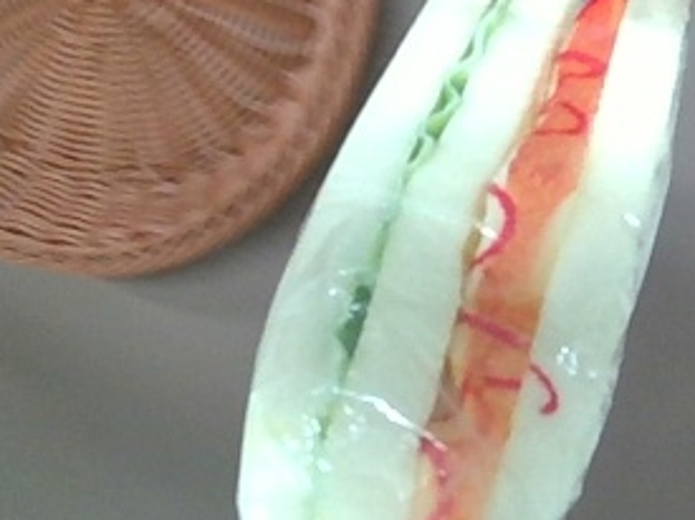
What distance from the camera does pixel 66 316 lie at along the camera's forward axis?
0.566 metres

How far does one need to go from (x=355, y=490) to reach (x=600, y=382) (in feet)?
0.120

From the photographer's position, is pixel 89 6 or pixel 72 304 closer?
pixel 89 6

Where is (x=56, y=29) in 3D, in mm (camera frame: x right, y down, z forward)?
(-144, -116, 513)

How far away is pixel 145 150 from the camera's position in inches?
20.27

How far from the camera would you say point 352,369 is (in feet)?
0.422

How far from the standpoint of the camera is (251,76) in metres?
0.490

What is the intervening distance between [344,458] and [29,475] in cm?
51.9

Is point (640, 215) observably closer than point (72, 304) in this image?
Yes

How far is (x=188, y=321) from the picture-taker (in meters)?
0.547

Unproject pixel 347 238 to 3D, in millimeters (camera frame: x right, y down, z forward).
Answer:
(0, -3, 141)

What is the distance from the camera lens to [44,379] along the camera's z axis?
1.903 ft

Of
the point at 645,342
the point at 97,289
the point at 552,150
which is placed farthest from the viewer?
the point at 97,289

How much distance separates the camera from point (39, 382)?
1.908 feet

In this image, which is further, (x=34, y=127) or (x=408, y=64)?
(x=34, y=127)

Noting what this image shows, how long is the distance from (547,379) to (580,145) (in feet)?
0.131

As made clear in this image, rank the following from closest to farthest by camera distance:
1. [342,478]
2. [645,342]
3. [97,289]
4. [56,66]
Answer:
[342,478] → [645,342] → [56,66] → [97,289]

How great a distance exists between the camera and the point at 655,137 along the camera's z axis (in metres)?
0.148

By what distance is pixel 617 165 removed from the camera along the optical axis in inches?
5.72

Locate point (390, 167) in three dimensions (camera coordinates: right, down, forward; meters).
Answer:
(0.007, -0.014, 0.150)

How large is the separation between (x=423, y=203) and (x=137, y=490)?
18.81 inches

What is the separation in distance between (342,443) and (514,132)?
0.058 metres
